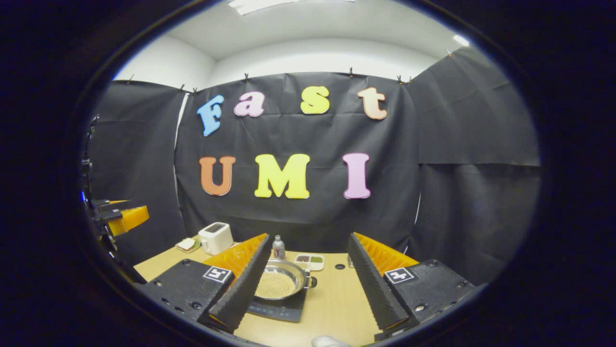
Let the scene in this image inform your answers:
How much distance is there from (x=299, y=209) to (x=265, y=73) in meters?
1.35

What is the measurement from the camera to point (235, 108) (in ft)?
3.40

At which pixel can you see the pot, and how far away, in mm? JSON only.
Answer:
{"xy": [279, 282], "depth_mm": 502}

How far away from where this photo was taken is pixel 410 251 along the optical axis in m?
0.79

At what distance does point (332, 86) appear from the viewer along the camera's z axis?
1003 mm

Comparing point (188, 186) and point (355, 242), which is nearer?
point (355, 242)

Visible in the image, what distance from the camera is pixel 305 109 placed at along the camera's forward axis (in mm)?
1019

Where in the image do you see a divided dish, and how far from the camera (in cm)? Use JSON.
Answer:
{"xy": [309, 260], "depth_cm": 73.7}

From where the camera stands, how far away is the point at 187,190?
992 millimetres

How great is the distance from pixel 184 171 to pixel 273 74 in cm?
120.2

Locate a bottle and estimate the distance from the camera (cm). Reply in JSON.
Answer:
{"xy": [277, 246], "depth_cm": 70.2}

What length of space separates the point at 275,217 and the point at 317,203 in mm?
296

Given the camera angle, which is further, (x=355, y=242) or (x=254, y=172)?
(x=254, y=172)

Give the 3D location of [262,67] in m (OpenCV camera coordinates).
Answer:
(-0.447, -1.189, 1.076)

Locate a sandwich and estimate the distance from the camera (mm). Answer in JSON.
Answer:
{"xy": [186, 245], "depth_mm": 659}

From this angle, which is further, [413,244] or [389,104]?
[389,104]

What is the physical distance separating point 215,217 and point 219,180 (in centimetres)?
32.5

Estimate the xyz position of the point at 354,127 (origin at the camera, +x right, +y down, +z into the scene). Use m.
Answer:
(0.300, -0.370, 0.950)

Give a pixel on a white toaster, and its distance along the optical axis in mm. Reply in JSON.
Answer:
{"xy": [215, 237], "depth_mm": 691}

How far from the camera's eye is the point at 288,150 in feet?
3.30

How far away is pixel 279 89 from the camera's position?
1.02m

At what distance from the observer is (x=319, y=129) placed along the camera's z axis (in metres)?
0.99

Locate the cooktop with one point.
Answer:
(281,311)
